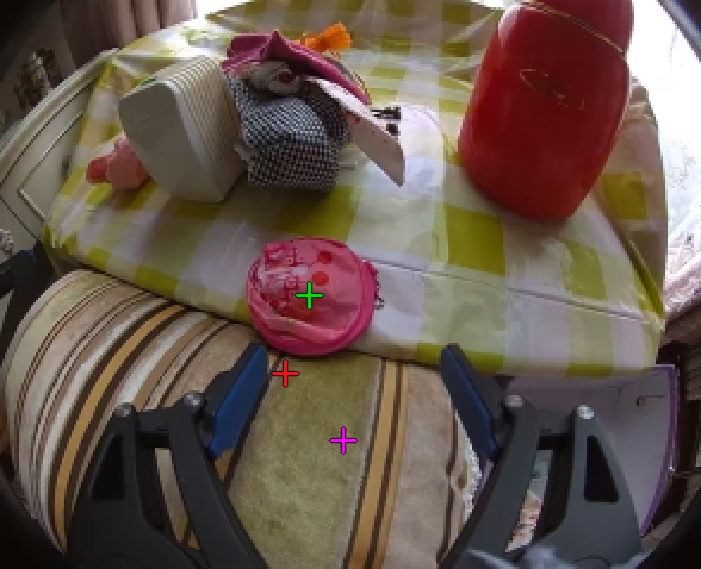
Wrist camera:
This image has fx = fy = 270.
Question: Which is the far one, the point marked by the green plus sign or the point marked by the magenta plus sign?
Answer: the point marked by the green plus sign

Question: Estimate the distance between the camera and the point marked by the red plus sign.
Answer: 12.7 centimetres

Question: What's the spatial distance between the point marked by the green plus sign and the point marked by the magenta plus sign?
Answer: 7.5 centimetres

